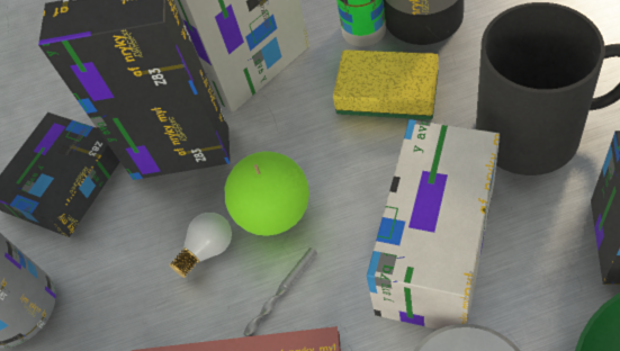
When you look at this picture and think about how far things are from the camera, which would you say is nearer, the box @ 137,79 or pixel 423,55?
A) the box @ 137,79 B) pixel 423,55
A
When you look at this picture and think about how far things are from the camera, which would you say is nearer, pixel 16,178 or pixel 250,350?
A) pixel 16,178 B) pixel 250,350
B
When you look at this picture and think about how far things are from the camera, which would you say is nearer, pixel 77,78 or pixel 83,131?
A) pixel 77,78 B) pixel 83,131
A
Judge whether pixel 196,135 lies more than 1 metre away from the camera.
A) No B) Yes
A
